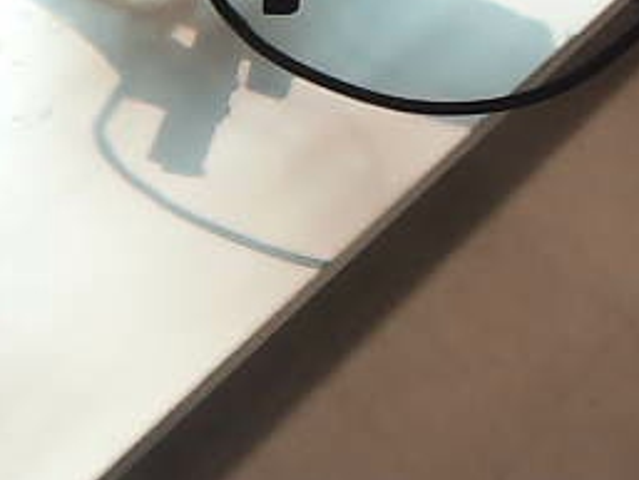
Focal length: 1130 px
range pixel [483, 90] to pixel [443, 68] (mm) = 17
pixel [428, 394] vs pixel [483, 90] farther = pixel [428, 394]
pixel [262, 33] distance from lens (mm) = 432
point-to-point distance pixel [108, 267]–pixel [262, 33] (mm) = 119
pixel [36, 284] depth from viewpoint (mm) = 359
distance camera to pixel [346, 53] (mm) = 436
